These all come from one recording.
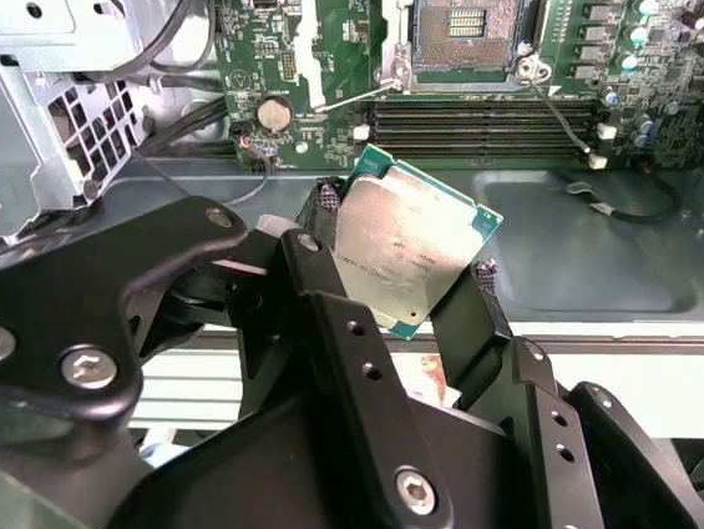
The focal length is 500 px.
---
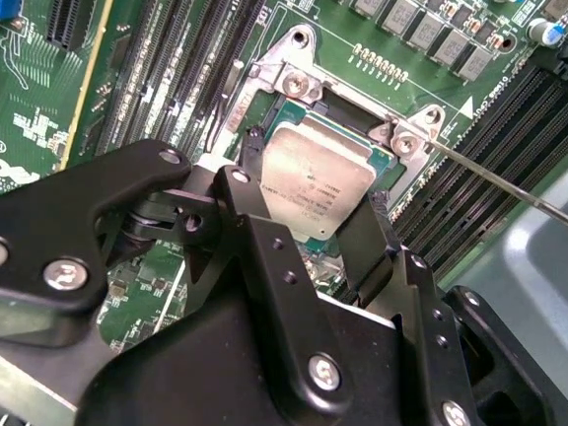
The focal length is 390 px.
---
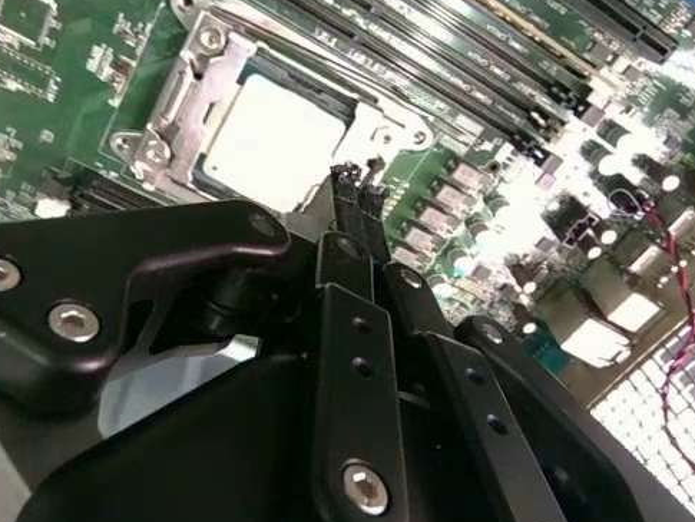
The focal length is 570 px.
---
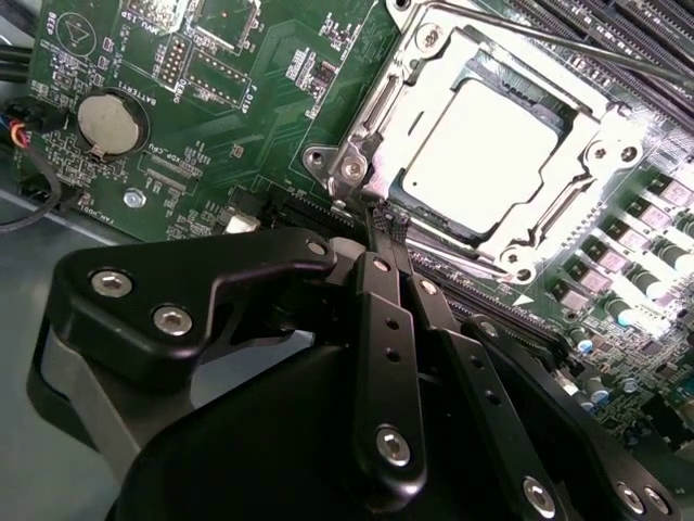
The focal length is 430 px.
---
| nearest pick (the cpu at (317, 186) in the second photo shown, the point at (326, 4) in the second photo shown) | the point at (326, 4) in the second photo shown |
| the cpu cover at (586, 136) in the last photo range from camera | 140 millimetres |
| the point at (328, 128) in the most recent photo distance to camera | 147 millimetres |
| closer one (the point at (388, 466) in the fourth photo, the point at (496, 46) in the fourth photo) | the point at (388, 466) in the fourth photo |
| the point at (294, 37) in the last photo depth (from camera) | 134 millimetres |
